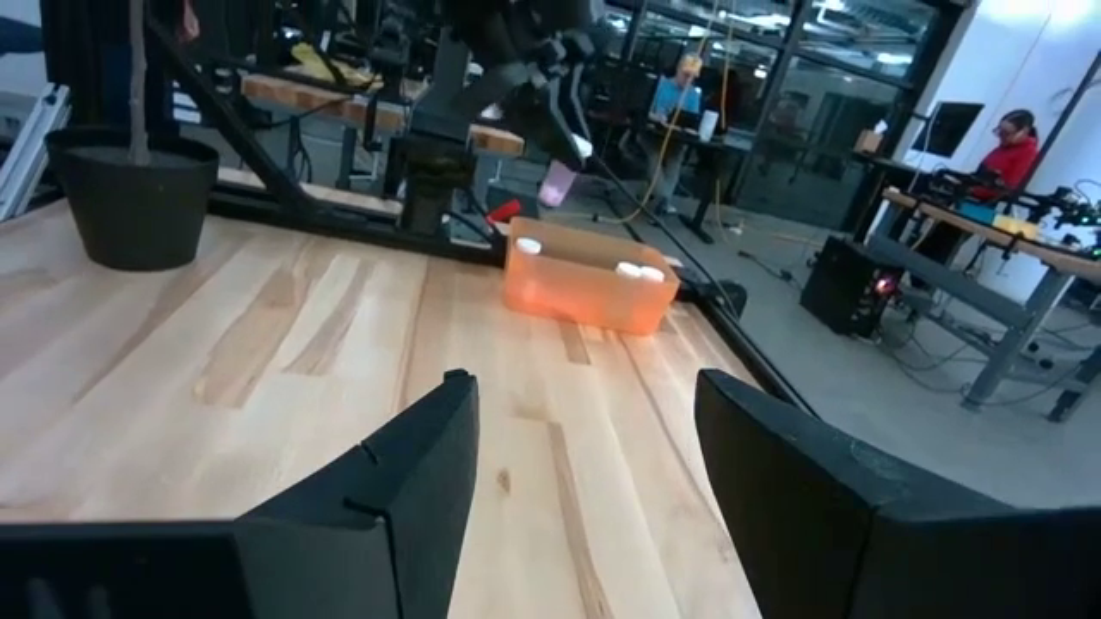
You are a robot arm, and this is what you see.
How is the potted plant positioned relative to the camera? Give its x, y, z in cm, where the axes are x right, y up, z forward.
[-31.6, 9.8, 43.2]
